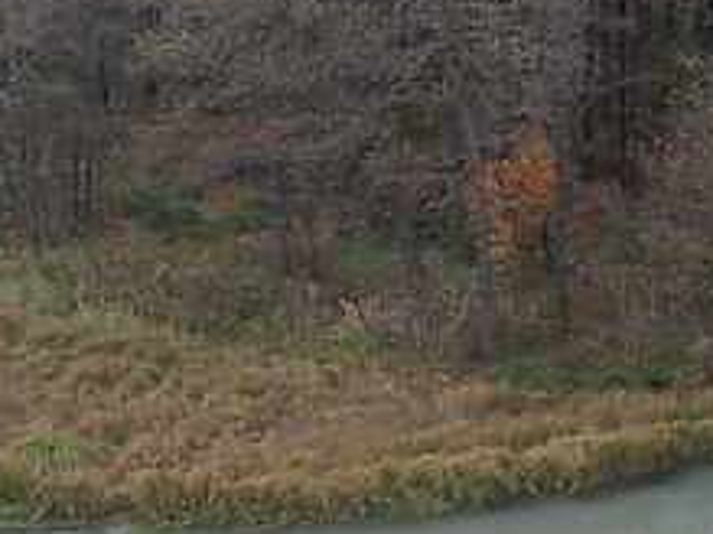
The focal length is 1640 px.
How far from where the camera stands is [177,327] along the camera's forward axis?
25.6 meters

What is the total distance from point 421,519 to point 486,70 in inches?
273

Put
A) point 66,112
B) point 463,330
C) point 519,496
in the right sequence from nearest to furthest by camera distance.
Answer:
point 519,496
point 463,330
point 66,112

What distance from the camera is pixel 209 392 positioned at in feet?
73.1

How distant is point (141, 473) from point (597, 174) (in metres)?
16.6

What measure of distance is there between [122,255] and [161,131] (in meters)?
3.22

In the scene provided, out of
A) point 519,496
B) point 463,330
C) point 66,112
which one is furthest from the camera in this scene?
point 66,112

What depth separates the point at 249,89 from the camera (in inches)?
1010

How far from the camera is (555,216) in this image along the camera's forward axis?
25.6 m

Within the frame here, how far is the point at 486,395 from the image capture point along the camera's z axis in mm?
22305

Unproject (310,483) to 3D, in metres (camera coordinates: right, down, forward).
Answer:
(-0.54, 2.50, 19.21)

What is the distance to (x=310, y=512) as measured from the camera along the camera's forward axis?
19.0m

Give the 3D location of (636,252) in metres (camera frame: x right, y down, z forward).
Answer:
(4.51, -0.25, 27.34)

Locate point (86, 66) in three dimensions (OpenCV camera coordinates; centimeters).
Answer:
(-540, -401, 3247)

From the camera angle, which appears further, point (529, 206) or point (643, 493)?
point (529, 206)

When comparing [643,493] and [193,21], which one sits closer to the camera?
[643,493]

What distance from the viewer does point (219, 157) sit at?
87.0 ft

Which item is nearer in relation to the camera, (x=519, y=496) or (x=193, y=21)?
(x=519, y=496)

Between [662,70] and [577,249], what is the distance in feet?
18.5

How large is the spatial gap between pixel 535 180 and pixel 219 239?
8406mm

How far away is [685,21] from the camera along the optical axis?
3358cm

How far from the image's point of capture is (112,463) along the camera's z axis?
19711mm

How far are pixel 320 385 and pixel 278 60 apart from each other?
216 inches
